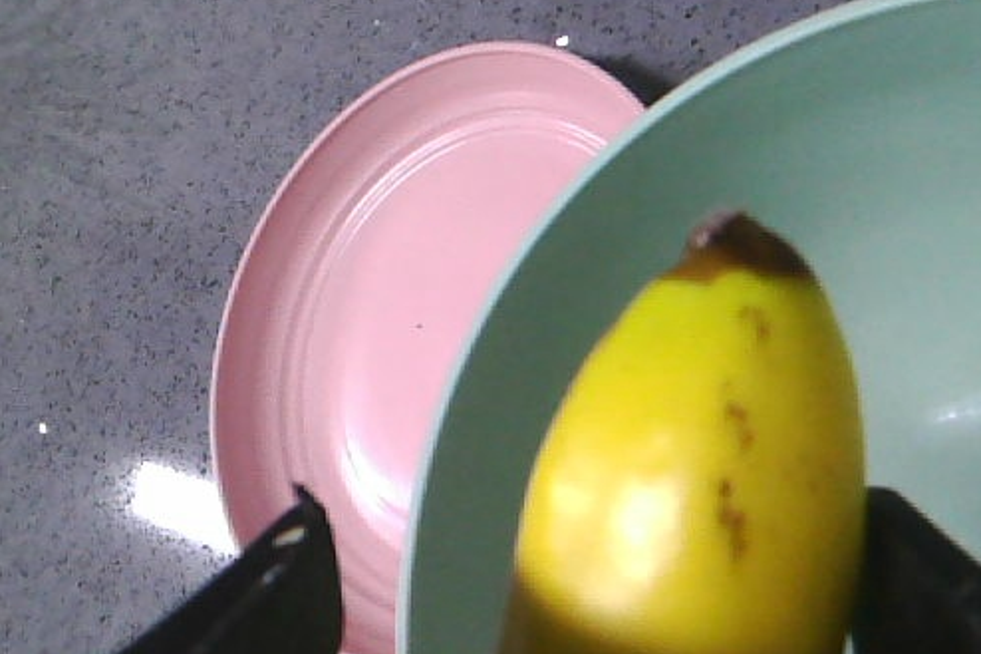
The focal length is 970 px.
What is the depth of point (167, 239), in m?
0.45
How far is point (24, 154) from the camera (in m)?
0.56
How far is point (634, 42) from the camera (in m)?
0.33
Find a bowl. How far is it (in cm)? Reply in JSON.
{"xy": [976, 144], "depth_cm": 18.2}
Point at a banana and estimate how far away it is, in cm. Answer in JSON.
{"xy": [676, 625], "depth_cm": 9.0}
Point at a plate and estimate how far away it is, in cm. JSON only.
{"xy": [384, 241], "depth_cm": 36.0}
